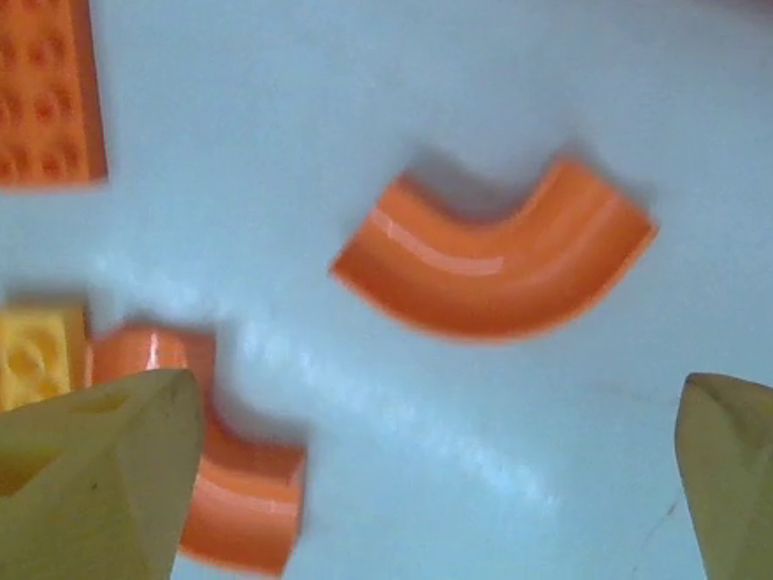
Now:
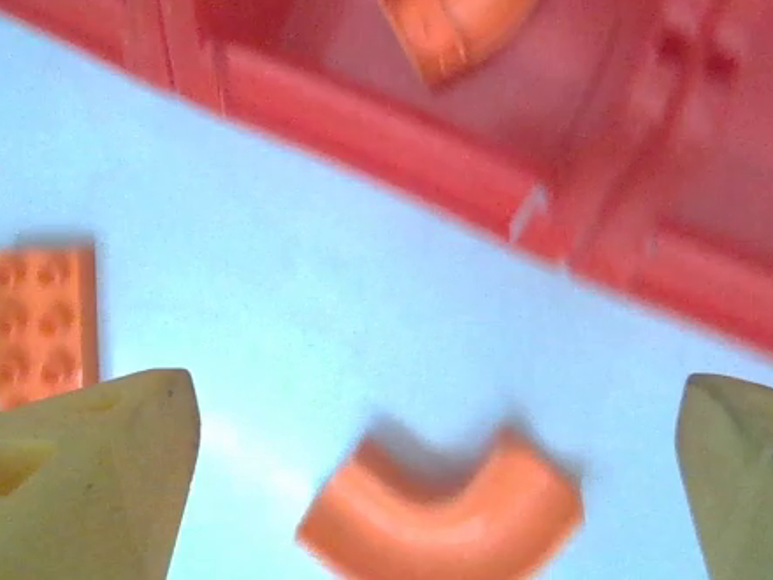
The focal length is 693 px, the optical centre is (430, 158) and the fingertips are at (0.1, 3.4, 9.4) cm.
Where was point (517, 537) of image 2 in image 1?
[576, 265]
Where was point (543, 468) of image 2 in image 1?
[606, 194]
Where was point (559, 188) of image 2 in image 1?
out of view
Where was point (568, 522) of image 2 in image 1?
[636, 243]
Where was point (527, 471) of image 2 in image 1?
[588, 198]
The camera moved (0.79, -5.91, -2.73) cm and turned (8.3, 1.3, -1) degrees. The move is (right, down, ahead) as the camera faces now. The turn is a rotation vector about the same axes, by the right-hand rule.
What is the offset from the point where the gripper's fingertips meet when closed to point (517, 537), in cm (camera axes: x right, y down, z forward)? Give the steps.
Same point in image 1: (576, 265)
Lens distortion: small
Corrected for the turn = (576, 265) rotated by (-8.3, -1.3, 1) degrees = (561, 373)
Disparity in y = 373 - 537 = -164 px
Pixels from centre = 373 - 158 = 215 px
Depth = (focal length * move down - pixels from centre * move ahead) / disparity = (693 * (-5.91) - 215 * (-2.73)) / (-164) = (-4095.63 - (-586.95)) / (-164) = -3508.68 / (-164) = 21.4 cm
Right of the camera = (x - centre x) * depth / focal length = (517 - 430) * 21.4 / 693 = 2.7 cm
Down from the camera = (y - centre y) * depth / focal length = (537 - 158) * 21.4 / 693 = 11.7 cm
From the fingertips = (right, down, depth) - fingertips = (2.7, 11.7, 21.4) - (0.1, 3.4, 9.4) = (2.6, 8.3, 12.0) cm
Would closing now pinch that exact spot? no
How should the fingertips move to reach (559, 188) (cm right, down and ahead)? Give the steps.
Same point in image 1: out of view, so can't triangulate
Estimated depth ≈ 16.9 cm
Right of the camera = (x - centre x) * depth / focal length = (559 - 430) * 16.9 / 693 = 3.1 cm
Down from the camera = (y - centre y) * depth / focal length = (188 - 158) * 16.9 / 693 = 0.7 cm
From the fingertips = (right, down, depth) - fingertips = (3.1, 0.7, 16.9) - (0.1, 3.4, 9.4) = (3.0, -2.7, 7.5) cm
Would closing now pinch that exact spot? no
